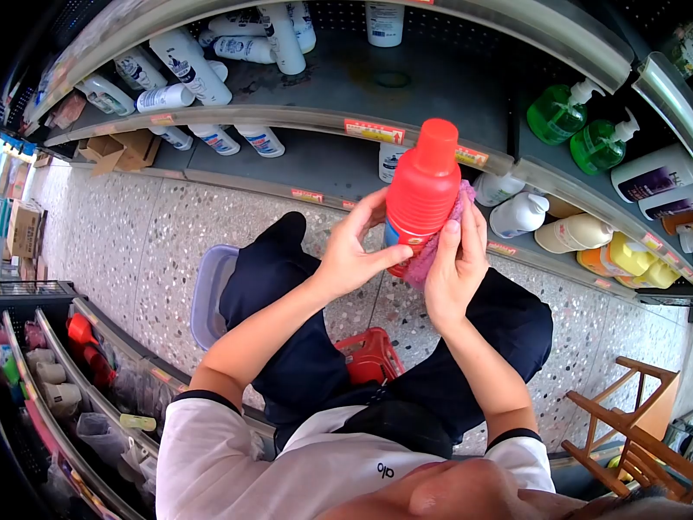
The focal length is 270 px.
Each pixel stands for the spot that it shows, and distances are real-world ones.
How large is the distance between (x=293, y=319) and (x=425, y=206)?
207 mm

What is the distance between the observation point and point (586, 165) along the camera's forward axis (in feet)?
0.949

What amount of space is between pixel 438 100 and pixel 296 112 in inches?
9.54

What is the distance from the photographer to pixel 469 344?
11.15 inches

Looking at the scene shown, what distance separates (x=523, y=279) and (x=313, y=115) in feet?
2.762

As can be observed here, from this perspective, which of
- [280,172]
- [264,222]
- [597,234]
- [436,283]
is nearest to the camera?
[436,283]

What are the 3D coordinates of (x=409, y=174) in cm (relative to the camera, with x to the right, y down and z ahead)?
(5.5, -7.6, 22.4)

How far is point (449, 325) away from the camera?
27.7 cm

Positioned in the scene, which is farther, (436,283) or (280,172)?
(280,172)

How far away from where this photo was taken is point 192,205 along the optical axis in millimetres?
929

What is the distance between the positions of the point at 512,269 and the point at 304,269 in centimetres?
74.5

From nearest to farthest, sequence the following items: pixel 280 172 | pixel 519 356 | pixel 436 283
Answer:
pixel 436 283 < pixel 519 356 < pixel 280 172

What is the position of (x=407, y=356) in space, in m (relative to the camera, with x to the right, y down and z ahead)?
(0.193, 0.315, 0.811)

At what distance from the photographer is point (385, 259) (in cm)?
28.5

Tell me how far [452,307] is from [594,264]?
2.243 feet

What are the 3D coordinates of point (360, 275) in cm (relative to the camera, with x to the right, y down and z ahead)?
(1.6, 1.8, 29.6)

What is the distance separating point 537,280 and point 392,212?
2.720 feet

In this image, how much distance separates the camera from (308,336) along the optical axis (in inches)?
15.58

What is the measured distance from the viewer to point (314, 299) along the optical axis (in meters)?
0.315

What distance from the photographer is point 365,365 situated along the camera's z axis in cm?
62.4

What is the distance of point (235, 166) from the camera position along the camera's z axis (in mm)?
786

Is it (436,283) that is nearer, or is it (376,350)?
(436,283)
